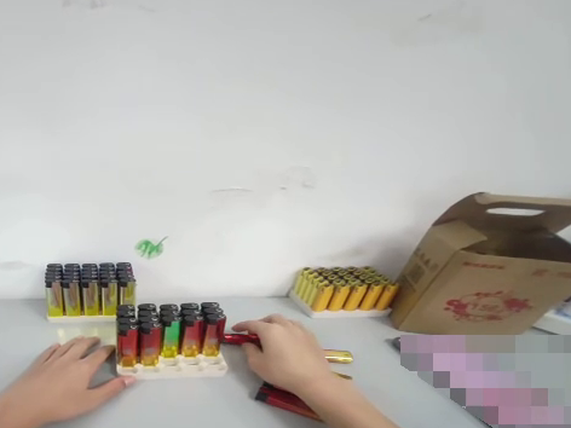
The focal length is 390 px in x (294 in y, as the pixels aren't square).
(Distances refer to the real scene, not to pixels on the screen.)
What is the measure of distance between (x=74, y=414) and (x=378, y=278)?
455mm

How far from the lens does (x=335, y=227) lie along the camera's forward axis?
59.0 centimetres

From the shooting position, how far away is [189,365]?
375mm

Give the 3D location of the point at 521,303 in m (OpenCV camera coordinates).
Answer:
(0.252, 0.142, 0.553)

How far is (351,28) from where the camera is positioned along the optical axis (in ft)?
1.55

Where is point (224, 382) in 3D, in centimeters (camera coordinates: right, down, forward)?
(-4.8, 22.0, 36.5)

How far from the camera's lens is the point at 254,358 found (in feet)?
1.26

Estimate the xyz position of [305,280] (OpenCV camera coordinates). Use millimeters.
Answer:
(30, 121, 585)

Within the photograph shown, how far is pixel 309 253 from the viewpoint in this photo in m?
0.60

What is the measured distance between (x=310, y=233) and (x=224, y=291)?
6.25 inches

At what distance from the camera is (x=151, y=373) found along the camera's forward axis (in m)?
0.35

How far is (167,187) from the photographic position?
18.63 inches

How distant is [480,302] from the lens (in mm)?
552

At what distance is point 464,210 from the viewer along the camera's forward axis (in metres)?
0.57
